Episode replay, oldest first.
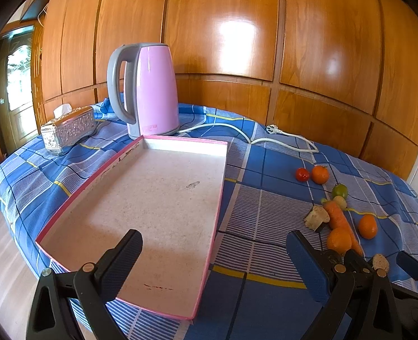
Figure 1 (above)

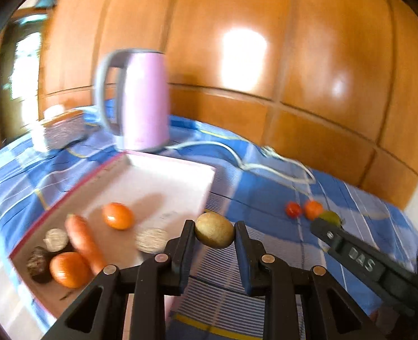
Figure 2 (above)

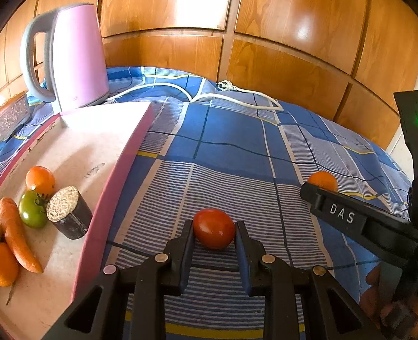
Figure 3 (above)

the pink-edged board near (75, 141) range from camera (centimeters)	19
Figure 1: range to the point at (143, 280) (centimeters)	13
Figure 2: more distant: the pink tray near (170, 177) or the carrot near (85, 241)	pink tray
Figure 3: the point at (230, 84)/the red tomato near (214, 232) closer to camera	red tomato near (214, 232)
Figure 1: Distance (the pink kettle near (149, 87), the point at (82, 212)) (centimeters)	29
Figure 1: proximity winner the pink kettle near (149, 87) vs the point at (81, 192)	point at (81, 192)
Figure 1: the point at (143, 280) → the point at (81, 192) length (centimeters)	15
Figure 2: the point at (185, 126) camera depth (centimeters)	53
